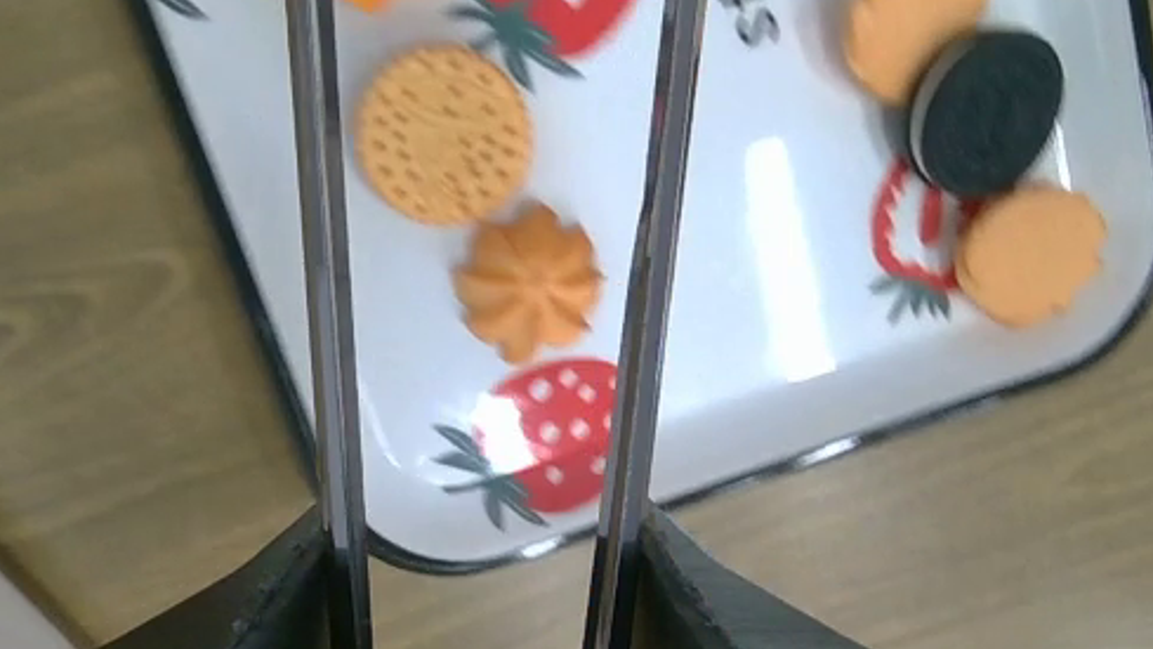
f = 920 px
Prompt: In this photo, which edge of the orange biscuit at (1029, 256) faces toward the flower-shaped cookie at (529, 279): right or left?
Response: left

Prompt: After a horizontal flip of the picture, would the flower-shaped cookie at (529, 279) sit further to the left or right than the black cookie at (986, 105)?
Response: right

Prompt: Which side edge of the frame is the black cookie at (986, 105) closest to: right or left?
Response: right

